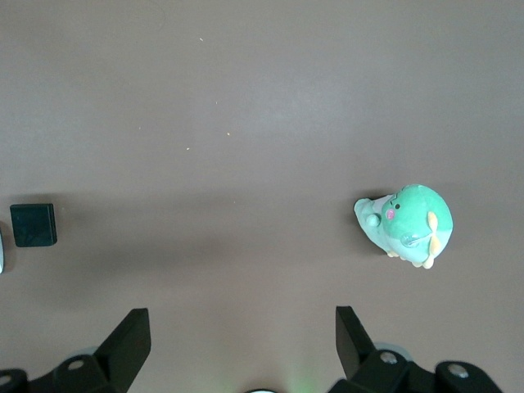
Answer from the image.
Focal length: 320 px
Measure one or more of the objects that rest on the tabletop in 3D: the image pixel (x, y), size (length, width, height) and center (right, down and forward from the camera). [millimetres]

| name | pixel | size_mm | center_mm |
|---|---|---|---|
| turquoise plush toy | [414, 224] | [120, 92, 183] | [232, 34, 552] |

